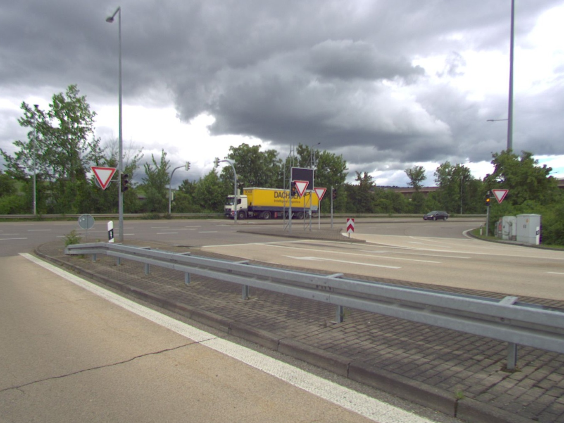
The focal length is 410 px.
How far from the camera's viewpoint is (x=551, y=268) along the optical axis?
428 inches

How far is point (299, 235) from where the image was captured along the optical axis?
26.0 m

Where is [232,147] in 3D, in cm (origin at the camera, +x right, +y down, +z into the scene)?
(-701, -866, 5734)

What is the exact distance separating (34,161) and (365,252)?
41.0 metres

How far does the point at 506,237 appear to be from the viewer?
29325mm

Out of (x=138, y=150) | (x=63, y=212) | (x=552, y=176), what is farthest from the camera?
(x=138, y=150)

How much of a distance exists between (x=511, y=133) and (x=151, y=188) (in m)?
40.5

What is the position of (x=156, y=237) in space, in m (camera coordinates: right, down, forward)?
(-7.46, 1.52, 24.25)

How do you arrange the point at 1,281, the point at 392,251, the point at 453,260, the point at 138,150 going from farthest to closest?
the point at 138,150, the point at 392,251, the point at 453,260, the point at 1,281

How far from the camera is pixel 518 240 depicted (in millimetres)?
27243

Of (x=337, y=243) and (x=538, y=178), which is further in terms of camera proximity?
(x=538, y=178)

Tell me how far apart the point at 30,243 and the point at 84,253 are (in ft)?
31.1

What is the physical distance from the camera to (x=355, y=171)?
72653 mm

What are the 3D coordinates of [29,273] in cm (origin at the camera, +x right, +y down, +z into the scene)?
(-656, 157, 1039)

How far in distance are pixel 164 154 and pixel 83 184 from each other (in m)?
10.5

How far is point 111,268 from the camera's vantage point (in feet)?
34.3

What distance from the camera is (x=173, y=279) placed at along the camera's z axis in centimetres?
866

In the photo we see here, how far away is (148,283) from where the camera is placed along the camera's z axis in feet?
27.2

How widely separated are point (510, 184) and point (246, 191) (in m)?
31.0

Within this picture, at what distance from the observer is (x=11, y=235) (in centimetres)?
2409

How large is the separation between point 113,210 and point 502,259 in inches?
1695

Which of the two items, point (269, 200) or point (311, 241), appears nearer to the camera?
point (311, 241)
